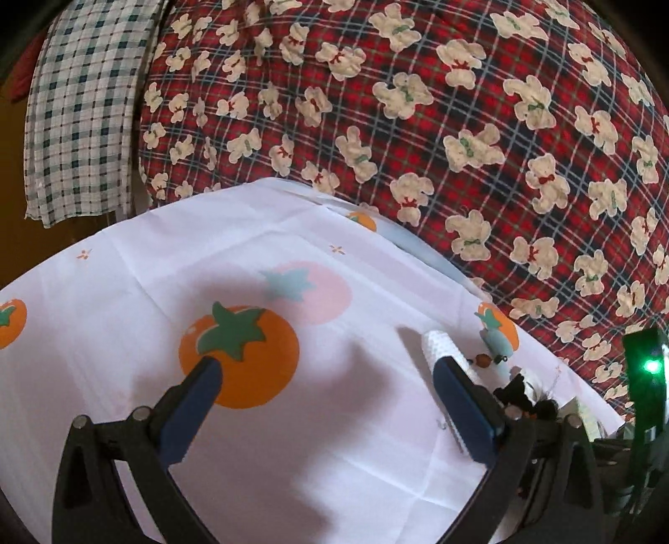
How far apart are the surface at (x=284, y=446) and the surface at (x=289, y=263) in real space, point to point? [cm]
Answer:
~17.2 cm.
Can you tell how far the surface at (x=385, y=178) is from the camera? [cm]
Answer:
~32.4 cm.
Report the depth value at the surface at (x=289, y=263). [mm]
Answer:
~253 mm.
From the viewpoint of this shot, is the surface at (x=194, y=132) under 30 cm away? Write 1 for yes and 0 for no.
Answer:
0
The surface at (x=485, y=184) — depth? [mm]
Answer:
~251 mm.
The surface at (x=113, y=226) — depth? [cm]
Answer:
~20.1 cm.
